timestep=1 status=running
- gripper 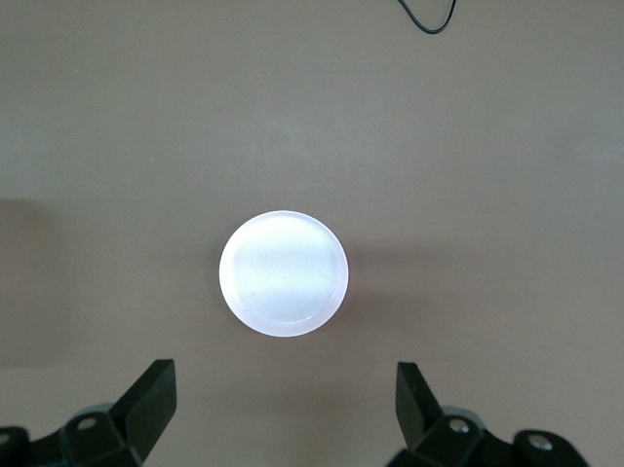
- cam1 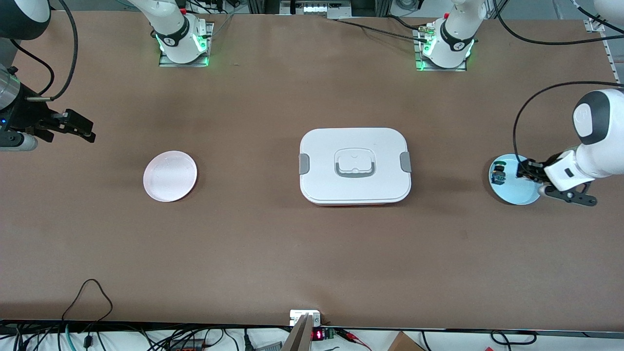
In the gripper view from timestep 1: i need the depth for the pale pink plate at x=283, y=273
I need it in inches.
~21.9 in
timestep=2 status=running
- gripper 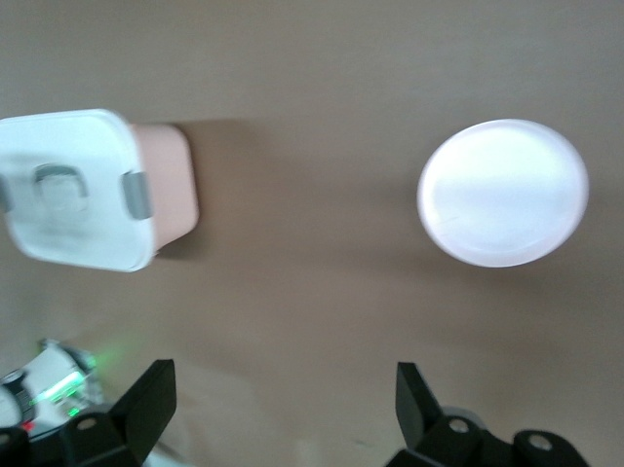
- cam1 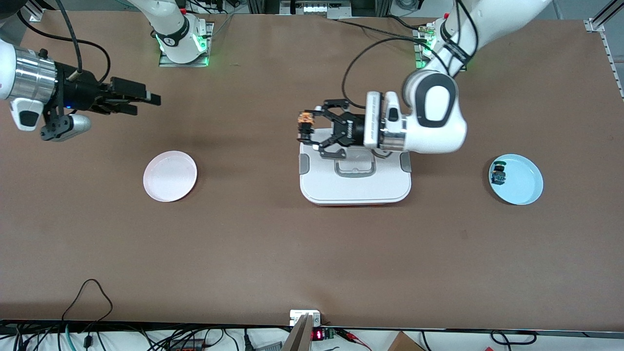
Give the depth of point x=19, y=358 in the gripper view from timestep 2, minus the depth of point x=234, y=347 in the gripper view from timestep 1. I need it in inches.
21.4 in
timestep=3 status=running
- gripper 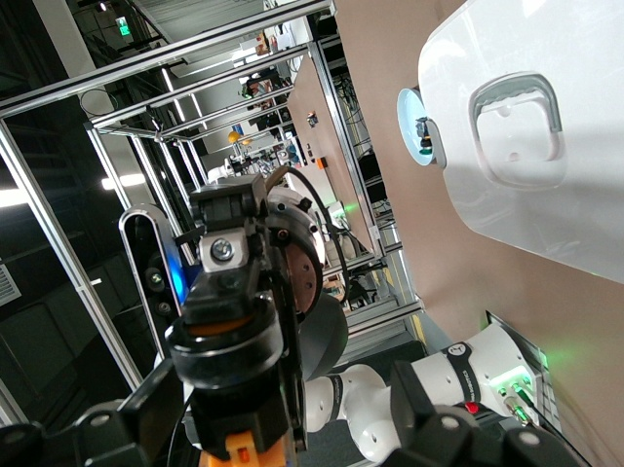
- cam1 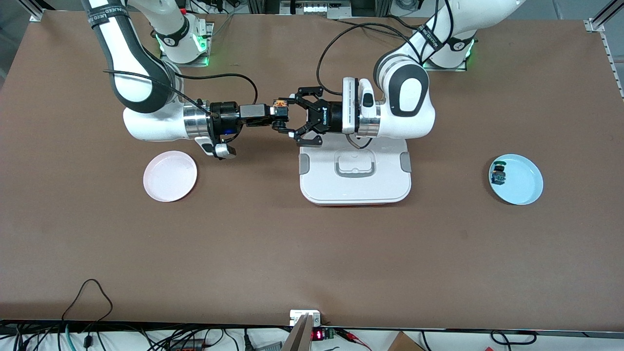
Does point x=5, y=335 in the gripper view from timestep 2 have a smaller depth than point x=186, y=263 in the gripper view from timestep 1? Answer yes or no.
No
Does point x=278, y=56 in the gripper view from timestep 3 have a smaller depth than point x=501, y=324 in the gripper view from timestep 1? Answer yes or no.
No
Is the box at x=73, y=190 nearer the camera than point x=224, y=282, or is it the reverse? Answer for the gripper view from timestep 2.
The box at x=73, y=190
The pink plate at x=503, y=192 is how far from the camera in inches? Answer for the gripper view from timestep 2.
~18.7 in
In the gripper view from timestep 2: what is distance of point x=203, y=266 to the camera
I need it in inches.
~28.2 in
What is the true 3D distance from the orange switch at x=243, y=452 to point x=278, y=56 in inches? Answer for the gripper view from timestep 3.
~84.1 in
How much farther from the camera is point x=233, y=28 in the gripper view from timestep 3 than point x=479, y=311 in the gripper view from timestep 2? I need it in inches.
28.2 in
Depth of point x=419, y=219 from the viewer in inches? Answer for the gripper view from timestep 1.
~21.6 in
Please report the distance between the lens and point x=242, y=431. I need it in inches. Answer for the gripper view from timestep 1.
~23.2 in
